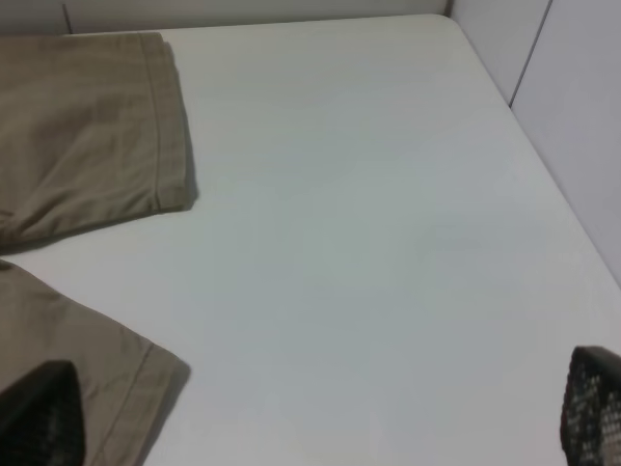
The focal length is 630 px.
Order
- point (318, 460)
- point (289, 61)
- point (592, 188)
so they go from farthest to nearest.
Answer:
point (289, 61)
point (592, 188)
point (318, 460)

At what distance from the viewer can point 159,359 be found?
0.409 meters

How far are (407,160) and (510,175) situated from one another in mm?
88

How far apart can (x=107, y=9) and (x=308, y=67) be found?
214mm

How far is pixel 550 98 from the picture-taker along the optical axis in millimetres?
549

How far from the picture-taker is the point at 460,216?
0.512 meters

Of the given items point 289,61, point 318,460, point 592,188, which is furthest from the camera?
point 289,61

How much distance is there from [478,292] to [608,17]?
22.0 cm

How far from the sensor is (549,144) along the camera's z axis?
55.7 cm

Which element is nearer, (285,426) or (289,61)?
(285,426)

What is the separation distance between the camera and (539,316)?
0.454 metres

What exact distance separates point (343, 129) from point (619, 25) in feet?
0.752

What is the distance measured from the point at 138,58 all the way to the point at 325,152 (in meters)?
0.215

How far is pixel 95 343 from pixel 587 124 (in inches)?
15.74

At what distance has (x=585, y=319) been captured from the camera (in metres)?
0.455

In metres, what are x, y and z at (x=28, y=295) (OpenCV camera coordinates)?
(-0.192, 0.042, 0.433)

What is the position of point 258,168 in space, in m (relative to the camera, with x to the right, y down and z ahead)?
(-0.044, -0.054, 0.532)

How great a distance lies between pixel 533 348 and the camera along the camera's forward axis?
436 millimetres

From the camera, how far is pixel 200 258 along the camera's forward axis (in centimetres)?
46.6

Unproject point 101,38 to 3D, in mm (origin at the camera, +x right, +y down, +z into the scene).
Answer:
(-207, -192, 632)

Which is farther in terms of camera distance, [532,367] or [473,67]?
[473,67]

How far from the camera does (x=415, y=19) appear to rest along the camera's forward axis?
2.302 ft

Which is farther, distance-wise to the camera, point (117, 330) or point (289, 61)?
point (289, 61)
